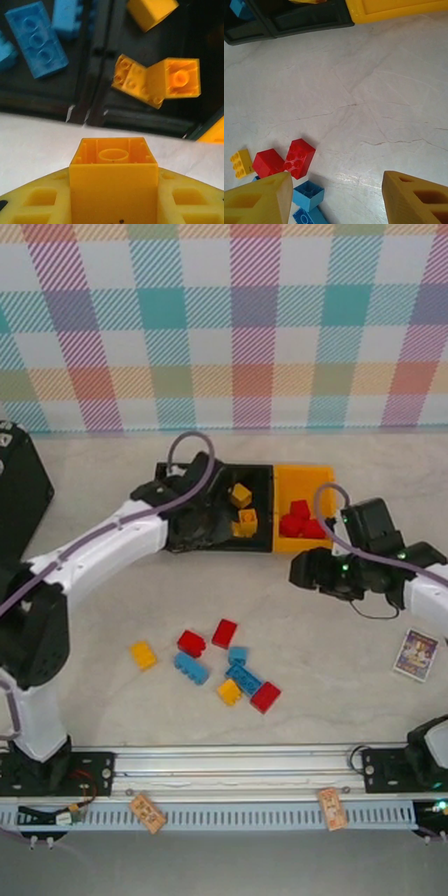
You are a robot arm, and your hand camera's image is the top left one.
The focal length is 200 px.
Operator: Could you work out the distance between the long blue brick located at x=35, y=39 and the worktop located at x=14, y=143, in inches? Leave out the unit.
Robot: 4.1
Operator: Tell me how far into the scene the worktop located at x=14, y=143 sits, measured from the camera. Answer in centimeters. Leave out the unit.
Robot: 19.7
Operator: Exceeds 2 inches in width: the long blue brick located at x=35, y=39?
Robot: no
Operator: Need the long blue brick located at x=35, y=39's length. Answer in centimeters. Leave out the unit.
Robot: 6.6
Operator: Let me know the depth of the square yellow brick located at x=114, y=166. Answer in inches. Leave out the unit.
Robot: 2.7
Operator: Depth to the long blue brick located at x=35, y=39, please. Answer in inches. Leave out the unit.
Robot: 7.2
